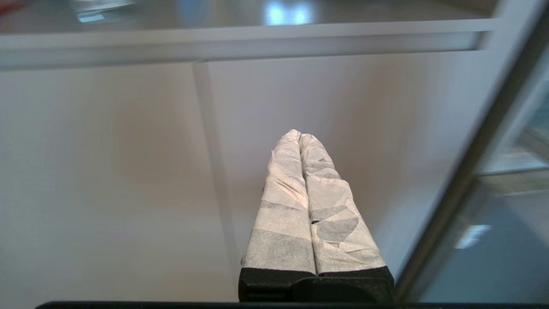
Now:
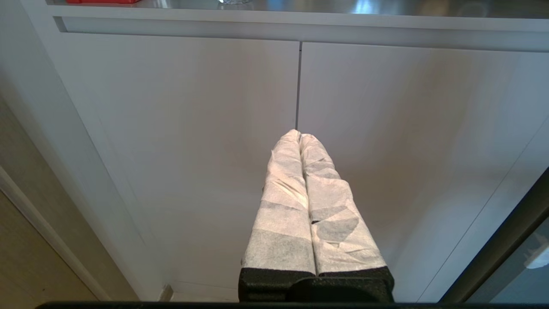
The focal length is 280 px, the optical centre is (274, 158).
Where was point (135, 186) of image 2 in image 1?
[23, 257]
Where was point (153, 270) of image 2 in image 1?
out of view
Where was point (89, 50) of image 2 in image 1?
out of view
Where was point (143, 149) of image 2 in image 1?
[20, 214]
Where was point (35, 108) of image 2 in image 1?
out of view
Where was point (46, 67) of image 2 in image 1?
out of view
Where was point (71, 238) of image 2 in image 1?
out of view
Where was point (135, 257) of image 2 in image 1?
out of view
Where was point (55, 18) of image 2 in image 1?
out of view
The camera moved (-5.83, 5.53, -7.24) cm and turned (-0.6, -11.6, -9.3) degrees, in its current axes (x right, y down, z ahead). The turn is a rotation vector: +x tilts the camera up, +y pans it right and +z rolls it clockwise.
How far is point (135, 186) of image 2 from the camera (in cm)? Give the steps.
In image 1: (23, 257)
Lens distortion: small
With the camera's turn undone = (23, 257) rotated by (0.6, 11.6, 9.3) degrees = (101, 208)
Parallax in x = 101 - 135 = -34 px
Pixels from centre = 101 - 274 = -173 px
Depth = (focal length * move right - pixels from centre * move ahead) / parallax = (280 * (-5.83) - (-173) * (-7.24)) / (-34) = (-1632.4 - 1252.52) / (-34) = -2884.92 / (-34) = 84.9 cm
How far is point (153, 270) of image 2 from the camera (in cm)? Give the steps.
In image 1: out of view, so can't triangulate
Depth by eye: about 121.4 cm
